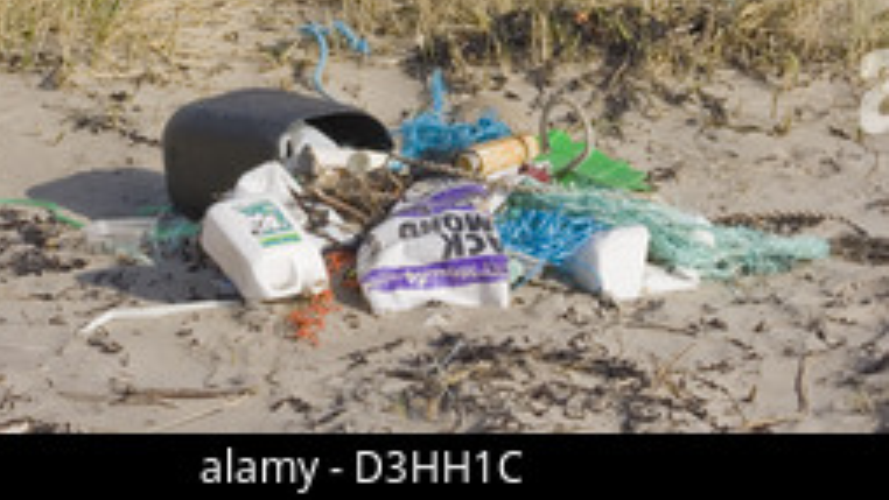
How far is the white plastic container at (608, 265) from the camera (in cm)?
728.5
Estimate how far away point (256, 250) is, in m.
7.086
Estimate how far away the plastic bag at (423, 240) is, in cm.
716.0
